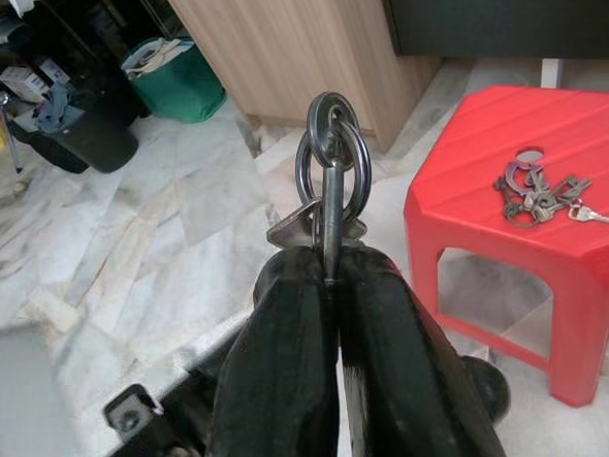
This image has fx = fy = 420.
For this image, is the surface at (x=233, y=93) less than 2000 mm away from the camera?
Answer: yes
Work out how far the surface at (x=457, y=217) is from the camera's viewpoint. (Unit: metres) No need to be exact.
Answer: 0.55 m
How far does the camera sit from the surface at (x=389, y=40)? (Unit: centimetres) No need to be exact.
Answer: 111 cm
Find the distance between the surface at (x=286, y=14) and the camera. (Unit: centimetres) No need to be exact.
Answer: 101 cm
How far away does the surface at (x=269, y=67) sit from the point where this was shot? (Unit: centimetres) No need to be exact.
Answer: 121 cm
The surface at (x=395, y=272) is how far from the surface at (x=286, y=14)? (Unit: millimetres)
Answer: 1073 mm
